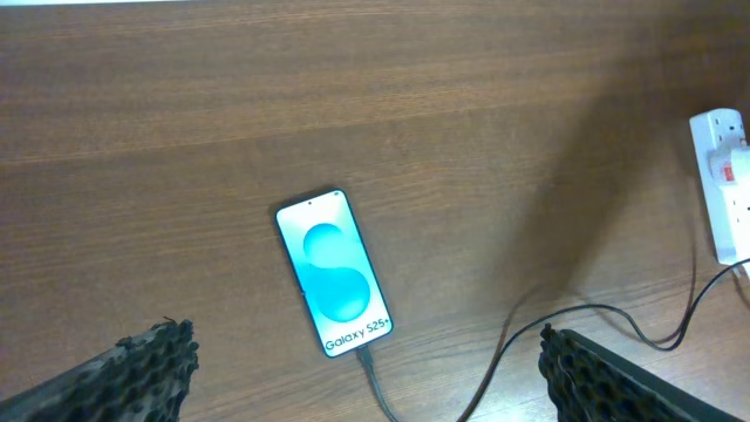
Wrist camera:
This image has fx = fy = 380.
How much is the distance from the white elongated power strip at pixel <717, 127> to the phone at pixel <324, 244>?
A: 34.6 cm
B: 53.8 cm
B

between the white elongated power strip at pixel <717, 127> and the phone at pixel <324, 244> which is further from camera
A: the white elongated power strip
B: the phone
A

Quick one: is the phone at pixel <324, 244> under 3 cm wide?
A: Yes
B: No
B

How long does the phone at pixel <324, 244> measure from end to end?
A: 7.9 cm
B: 15.8 cm
C: 3.9 cm
B

